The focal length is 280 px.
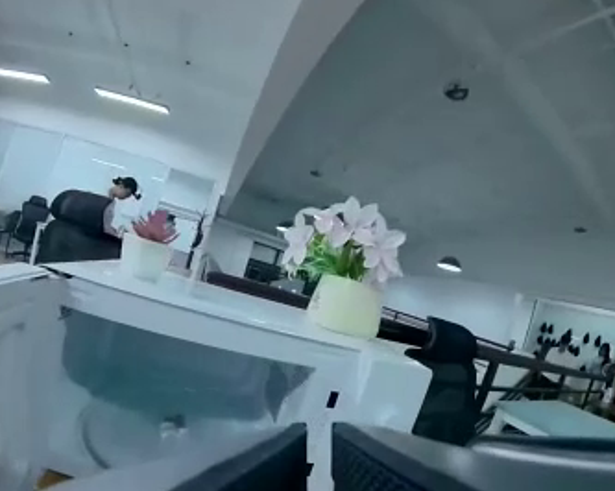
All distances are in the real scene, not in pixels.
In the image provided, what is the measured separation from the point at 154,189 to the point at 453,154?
424.7 centimetres

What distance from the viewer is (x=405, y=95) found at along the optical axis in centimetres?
228.0

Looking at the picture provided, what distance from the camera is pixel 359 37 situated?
6.204 ft

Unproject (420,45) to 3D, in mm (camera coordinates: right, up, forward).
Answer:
(803, 1497, 1785)

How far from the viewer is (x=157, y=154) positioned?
427.6 cm

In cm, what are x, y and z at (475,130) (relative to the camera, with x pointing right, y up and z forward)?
(155.9, 112.9, 234.4)

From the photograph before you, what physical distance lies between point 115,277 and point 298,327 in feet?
0.68

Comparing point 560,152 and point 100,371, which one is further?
point 560,152

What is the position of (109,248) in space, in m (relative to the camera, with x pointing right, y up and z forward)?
(-0.843, 0.009, 1.060)

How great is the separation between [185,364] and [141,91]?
4.35 metres

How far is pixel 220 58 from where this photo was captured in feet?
8.86

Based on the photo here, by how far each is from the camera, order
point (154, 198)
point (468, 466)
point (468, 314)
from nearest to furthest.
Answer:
point (468, 466), point (154, 198), point (468, 314)

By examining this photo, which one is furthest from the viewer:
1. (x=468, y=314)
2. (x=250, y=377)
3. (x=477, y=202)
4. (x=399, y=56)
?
(x=468, y=314)

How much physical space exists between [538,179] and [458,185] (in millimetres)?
932

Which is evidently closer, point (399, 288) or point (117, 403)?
point (117, 403)

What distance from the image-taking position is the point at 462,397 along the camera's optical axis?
0.95m

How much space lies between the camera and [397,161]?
3211mm

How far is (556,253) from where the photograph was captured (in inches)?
137.41

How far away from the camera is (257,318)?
29.0 centimetres

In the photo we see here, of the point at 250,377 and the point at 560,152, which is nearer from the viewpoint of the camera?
the point at 250,377

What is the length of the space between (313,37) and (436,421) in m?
1.72

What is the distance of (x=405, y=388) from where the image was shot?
0.28 meters

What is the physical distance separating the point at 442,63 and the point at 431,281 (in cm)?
455.2
